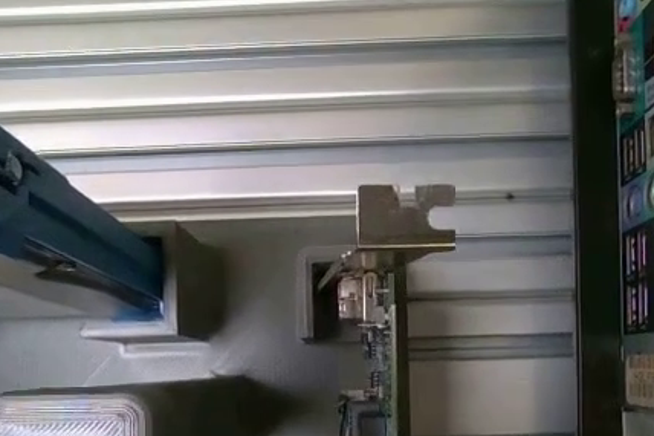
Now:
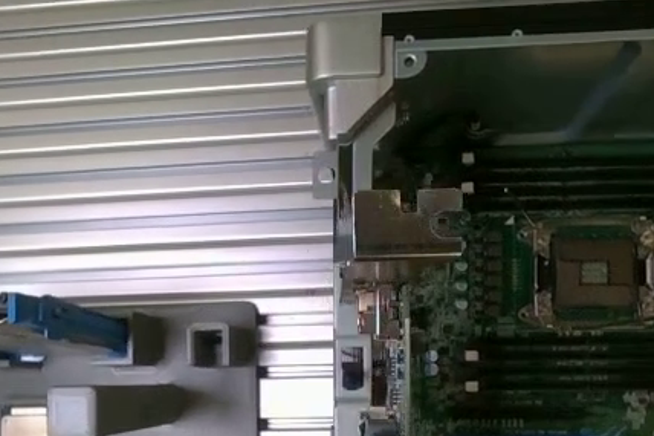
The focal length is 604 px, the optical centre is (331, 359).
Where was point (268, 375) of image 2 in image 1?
[428, 358]
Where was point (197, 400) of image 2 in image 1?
[293, 407]
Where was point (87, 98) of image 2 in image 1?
out of view
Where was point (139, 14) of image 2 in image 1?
out of view
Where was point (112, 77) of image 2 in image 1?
out of view
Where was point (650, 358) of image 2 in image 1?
out of view
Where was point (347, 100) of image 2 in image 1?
out of view
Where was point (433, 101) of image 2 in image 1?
out of view
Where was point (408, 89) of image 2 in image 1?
out of view
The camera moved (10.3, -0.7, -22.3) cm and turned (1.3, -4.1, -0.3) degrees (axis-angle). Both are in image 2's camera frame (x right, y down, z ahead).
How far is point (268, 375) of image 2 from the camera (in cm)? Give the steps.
In image 1: (428, 358)
Lens distortion: small
Without the rotation = (428, 358) rotated by (-1.3, 4.1, 0.3) degrees = (473, 372)
Shift in x = 473 - 268 = 205 px
Pixels from centre = 473 - 331 = 142 px
Depth = (focal length * move right - pixels from centre * move ahead) / shift = (604 * 10.3 - 142 * (-22.3)) / 205 = (6221.2 - (-3166.6)) / 205 = 9387.8 / 205 = 45.8 cm
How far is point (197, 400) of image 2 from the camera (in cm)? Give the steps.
In image 1: (293, 407)
Lens distortion: small
Without the rotation = (293, 407) rotated by (-1.3, 4.1, 0.3) degrees = (336, 421)
Shift in x = 336 - 197 = 139 px
Pixels from centre = 336 - 331 = 5 px
Depth = (focal length * move right - pixels from centre * move ahead) / shift = (604 * 10.3 - 5 * (-22.3)) / 139 = (6221.2 - (-111.5)) / 139 = 6332.7 / 139 = 45.6 cm
